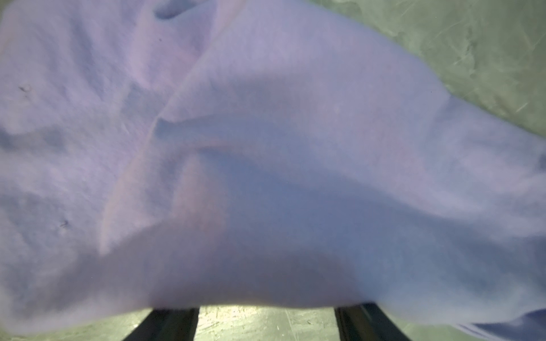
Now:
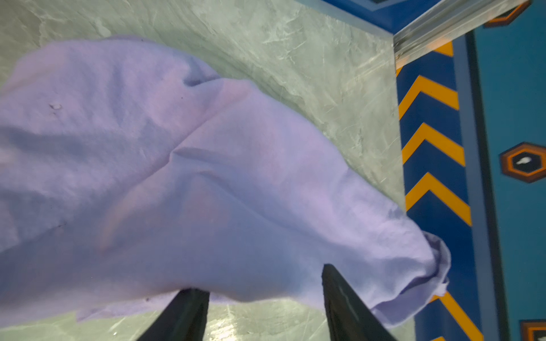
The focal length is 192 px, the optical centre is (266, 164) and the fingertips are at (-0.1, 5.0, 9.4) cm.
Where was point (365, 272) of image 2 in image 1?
[497, 262]
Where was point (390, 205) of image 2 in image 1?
[541, 147]
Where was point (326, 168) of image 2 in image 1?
[406, 101]
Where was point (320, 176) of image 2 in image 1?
[396, 116]
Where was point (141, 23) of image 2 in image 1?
out of view
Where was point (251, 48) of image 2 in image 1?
out of view
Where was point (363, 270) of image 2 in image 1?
[493, 259]
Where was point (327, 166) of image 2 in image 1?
[409, 98]
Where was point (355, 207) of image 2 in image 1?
[468, 157]
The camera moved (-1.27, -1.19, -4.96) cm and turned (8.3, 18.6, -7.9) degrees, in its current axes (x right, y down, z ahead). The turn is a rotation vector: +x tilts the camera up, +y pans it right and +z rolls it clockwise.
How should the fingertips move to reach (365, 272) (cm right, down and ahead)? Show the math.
Match in image 1: (497, 262)
Lens distortion: small, but non-square pixels can throw off triangulation
Estimated depth ≈ 21.3 cm
Right of the camera ≈ 11.0 cm
Down from the camera ≈ 11.2 cm
From the fingertips = (right, down, depth) − fingertips = (11.0, 11.2, 21.3) − (-0.1, 5.0, 9.4) = (11.1, 6.2, 11.9) cm
Would the fingertips close on that exact spot? no
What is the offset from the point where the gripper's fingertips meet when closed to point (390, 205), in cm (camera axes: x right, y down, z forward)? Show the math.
Match in image 1: (541, 147)
Lens distortion: small
Corrected for the turn = (541, 147) rotated by (-8.3, -18.6, 7.9) degrees = (408, 200)
Shift in x = 408 − 390 = 18 px
Pixels from centre = 408 − 266 = 142 px
Depth = (focal length × move right − pixels from centre × move ahead) ÷ shift = (192 × (-1.27) − 142 × (-4.96)) ÷ 18 = (-243.84 − (-704.32)) ÷ 18 = 460.48 ÷ 18 = 25.6 cm
Right of the camera ≈ 16.5 cm
Down from the camera ≈ 5.0 cm
From the fingertips = (right, down, depth) − fingertips = (16.5, 5.0, 25.6) − (-0.1, 5.0, 9.4) = (16.6, 0.0, 16.2) cm
Would the fingertips close on that exact spot? no
